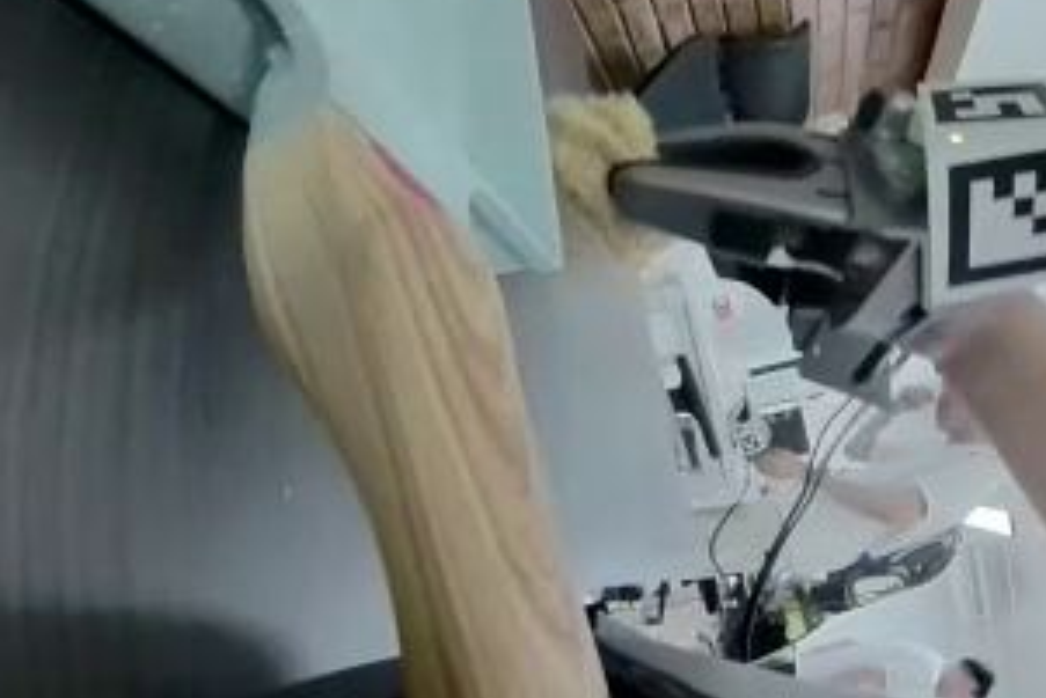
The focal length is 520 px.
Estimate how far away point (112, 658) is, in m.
0.053
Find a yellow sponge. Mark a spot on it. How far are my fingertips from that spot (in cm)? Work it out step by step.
Where the fingertips would meet: at (572, 625), depth ≈ 11.0 cm
Yellow sponge: at (599, 137), depth ≈ 21.0 cm
Forward = object depth − fingertip depth = 21.0 − 11.0 = 10.0 cm
Right of the fingertips ≈ 1.9 cm
Down from the fingertips ≈ -16.0 cm
Straight-line distance = √(forward² + right² + down²) = √(10.0² + 1.9² + (-16.0)²) = 19.0 cm
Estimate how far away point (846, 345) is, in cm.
23.0
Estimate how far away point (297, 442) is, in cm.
9.4
